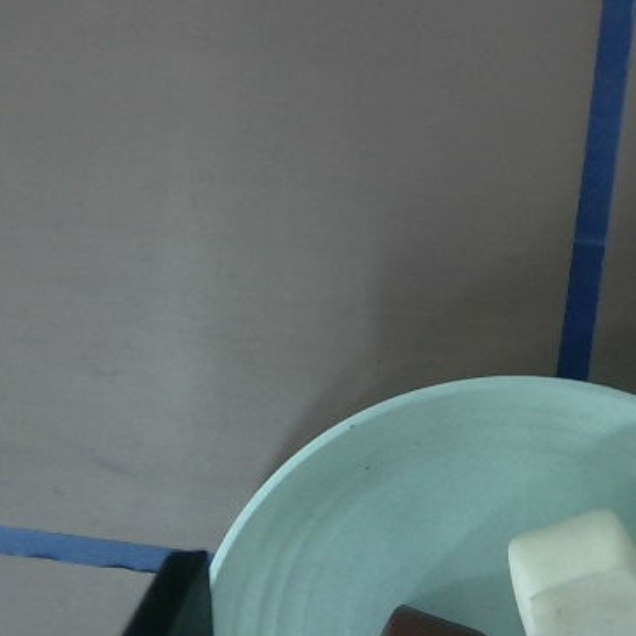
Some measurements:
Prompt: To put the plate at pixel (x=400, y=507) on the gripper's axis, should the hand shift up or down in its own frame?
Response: Down

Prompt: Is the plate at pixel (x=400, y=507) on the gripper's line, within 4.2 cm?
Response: Yes

